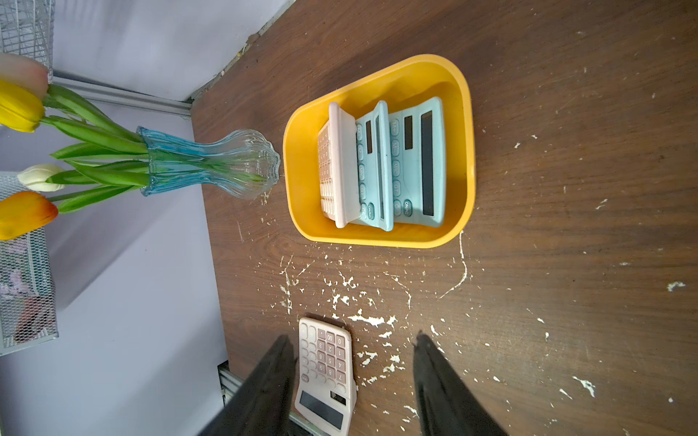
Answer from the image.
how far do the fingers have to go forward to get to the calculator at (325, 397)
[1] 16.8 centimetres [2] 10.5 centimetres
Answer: 1
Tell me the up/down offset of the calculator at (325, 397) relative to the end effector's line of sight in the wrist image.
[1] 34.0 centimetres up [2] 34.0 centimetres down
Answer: 2
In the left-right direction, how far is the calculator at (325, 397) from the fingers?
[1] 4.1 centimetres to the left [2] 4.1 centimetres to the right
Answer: 1
